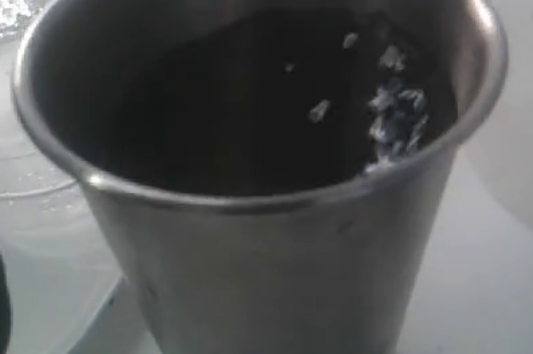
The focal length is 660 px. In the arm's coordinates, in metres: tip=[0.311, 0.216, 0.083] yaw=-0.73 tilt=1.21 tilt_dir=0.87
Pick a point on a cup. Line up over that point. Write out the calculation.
Cup: at (274, 297)
Going straight down, the gripper lands at: (279, 322)
Gap right in the image ≈ 0.000 m
Gap up in the image ≈ -0.001 m
Image right, in the arm's axes = (cos(yaw), sin(yaw)) = (cos(-0.73), sin(-0.73)) = (0.745, -0.667)
Image up, in the arm's axes = (-sin(yaw), cos(yaw)) = (0.667, 0.745)
Move = gap right × image right + gap up × image up = 0.000 × (0.745, -0.667) + (-0.001) × (0.667, 0.745) = (-0.001, -0.001) m
Target = tip + move = (0.311, 0.216) + (-0.001, -0.001) = (0.310, 0.215) m
Distance to move = √((-0.001)² + (-0.001)²) = 0.001 m
Lined up before the move (within 0.02 m)? 0.001 < 0.02, so yes
